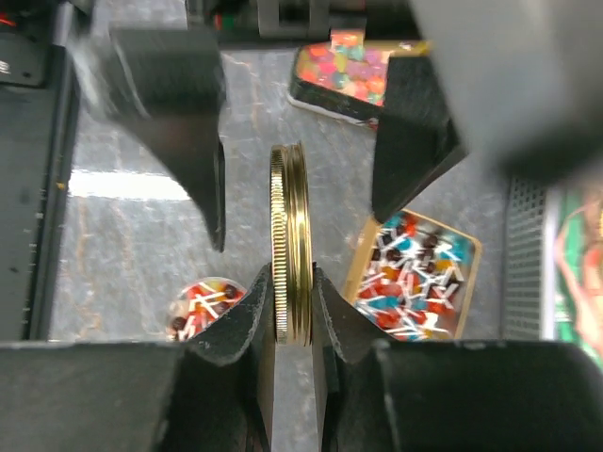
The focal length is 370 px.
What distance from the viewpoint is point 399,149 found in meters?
0.16

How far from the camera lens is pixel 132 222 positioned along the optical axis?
14.74 inches

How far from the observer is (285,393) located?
378mm

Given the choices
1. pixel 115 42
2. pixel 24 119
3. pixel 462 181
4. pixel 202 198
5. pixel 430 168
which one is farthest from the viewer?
pixel 462 181

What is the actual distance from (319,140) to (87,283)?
287 millimetres

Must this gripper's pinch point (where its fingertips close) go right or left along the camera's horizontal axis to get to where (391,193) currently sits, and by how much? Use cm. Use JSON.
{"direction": "right", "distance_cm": 4.6}

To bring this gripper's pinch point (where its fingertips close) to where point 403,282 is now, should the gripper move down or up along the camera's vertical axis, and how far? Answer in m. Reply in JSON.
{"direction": "down", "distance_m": 0.041}

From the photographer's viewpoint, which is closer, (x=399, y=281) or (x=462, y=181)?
(x=399, y=281)

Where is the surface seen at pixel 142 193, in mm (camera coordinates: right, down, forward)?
(-163, -35, 380)

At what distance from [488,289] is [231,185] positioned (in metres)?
0.32

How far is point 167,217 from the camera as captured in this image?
15.02 inches

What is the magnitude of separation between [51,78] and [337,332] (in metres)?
0.43

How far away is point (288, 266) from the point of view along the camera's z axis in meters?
0.12

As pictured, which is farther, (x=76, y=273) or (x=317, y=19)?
(x=76, y=273)

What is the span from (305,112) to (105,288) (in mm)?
285

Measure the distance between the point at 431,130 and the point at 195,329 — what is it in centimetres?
27.5

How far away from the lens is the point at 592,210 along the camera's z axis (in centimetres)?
34.5

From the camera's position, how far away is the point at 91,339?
35.2 cm

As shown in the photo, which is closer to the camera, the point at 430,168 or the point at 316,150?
the point at 430,168

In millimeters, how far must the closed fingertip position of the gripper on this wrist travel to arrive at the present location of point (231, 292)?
208

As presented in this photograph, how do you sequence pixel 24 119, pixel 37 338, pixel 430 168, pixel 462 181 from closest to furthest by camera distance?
pixel 430 168 → pixel 37 338 → pixel 24 119 → pixel 462 181

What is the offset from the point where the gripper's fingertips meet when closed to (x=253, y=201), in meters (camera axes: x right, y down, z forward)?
(-0.048, -0.049, 0.252)

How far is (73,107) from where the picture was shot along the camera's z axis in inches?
15.02

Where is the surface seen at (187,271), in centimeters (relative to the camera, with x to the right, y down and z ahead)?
(-11.5, 4.6, 37.8)

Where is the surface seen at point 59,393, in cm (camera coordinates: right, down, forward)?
(-2.1, 1.5, 3.2)

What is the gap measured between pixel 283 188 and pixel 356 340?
0.196 feet

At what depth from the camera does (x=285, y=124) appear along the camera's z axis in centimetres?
42.0
